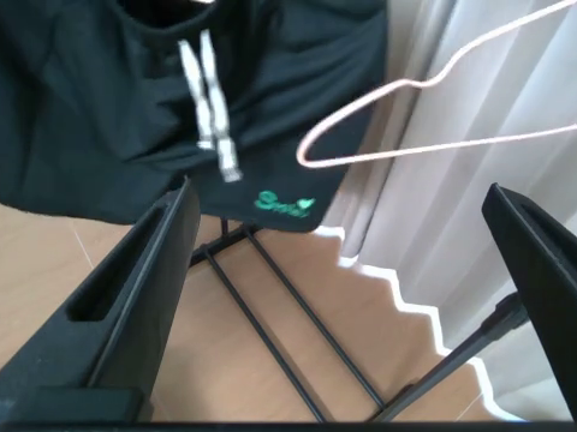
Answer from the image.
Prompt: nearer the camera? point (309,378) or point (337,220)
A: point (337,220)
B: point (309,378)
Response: B

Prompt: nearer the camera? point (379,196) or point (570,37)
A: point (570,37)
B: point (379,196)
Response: A

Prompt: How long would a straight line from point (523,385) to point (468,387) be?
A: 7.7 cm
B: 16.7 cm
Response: B

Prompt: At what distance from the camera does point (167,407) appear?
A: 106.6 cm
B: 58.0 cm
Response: A

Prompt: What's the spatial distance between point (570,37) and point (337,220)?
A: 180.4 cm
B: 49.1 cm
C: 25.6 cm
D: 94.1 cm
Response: D

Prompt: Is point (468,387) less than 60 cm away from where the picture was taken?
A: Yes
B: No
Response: B

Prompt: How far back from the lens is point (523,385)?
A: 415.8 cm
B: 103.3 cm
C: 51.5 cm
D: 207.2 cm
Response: B

